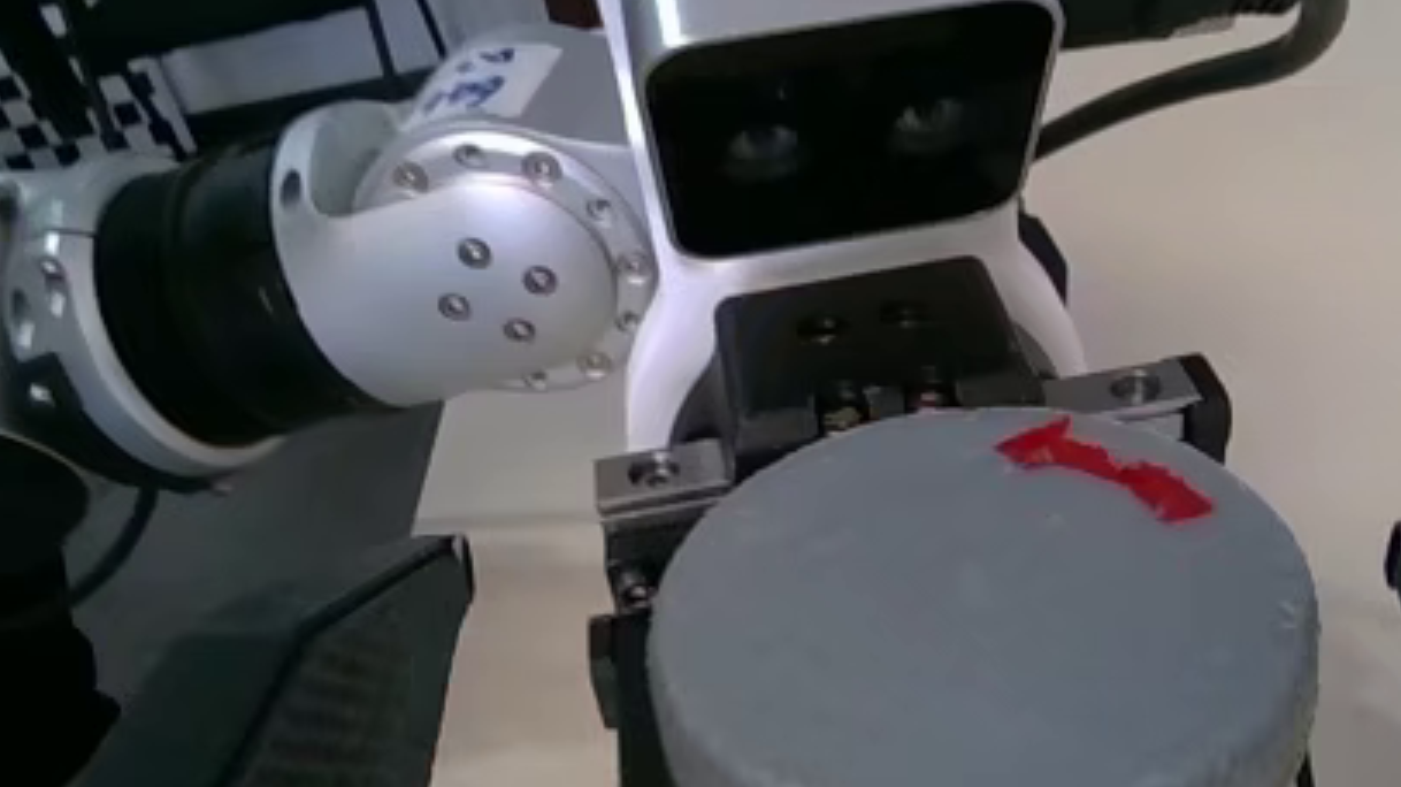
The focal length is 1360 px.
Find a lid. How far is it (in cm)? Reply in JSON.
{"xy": [985, 661], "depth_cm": 8.6}
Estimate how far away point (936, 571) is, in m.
0.093
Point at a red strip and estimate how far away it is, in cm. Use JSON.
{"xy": [1047, 447], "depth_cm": 10.4}
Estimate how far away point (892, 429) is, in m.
0.108
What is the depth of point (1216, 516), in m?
0.098
